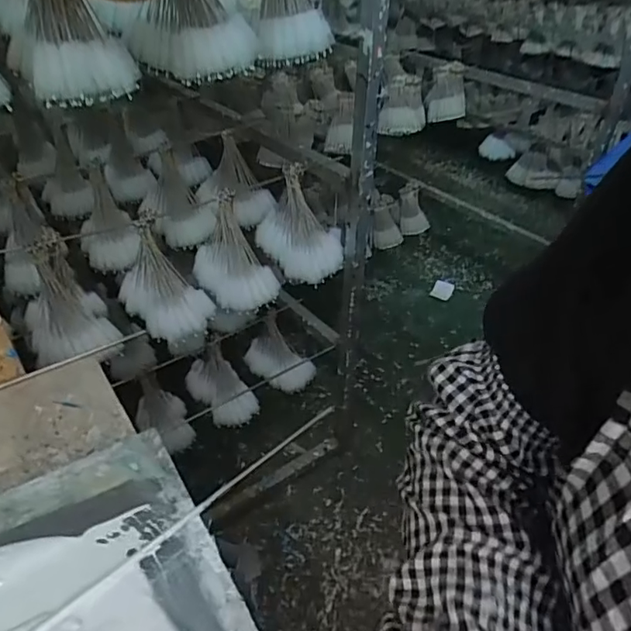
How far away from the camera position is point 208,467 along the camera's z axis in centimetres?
130.6

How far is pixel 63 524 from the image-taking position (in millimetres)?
462

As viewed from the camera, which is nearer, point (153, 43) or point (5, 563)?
point (5, 563)

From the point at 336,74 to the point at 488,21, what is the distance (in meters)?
0.664

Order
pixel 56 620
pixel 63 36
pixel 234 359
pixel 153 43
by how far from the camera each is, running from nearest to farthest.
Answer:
1. pixel 56 620
2. pixel 63 36
3. pixel 153 43
4. pixel 234 359

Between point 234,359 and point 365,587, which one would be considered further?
point 234,359

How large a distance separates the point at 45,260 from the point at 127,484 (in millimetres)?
397

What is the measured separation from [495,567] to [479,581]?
18mm

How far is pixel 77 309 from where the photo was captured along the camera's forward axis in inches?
31.08

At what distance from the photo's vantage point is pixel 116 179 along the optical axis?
1.188m

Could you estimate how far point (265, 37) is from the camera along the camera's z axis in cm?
74.1

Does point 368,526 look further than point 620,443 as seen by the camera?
Yes

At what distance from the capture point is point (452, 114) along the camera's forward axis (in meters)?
1.406

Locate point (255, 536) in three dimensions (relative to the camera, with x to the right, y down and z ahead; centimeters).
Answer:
(-12.9, 47.2, 116.4)

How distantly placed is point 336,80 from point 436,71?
0.911 ft

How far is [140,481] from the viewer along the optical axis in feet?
1.637

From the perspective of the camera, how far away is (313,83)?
139.5cm

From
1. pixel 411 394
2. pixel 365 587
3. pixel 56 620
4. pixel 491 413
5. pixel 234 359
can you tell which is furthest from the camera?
pixel 411 394

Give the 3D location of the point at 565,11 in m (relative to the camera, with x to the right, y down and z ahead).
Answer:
(0.822, -1.001, 1.776)

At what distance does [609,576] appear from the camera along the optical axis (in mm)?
241

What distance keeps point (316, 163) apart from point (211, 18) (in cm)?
32.7

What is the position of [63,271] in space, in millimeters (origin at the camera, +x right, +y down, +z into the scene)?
(-373, -65, 792)

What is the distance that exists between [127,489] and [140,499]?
0.060 ft
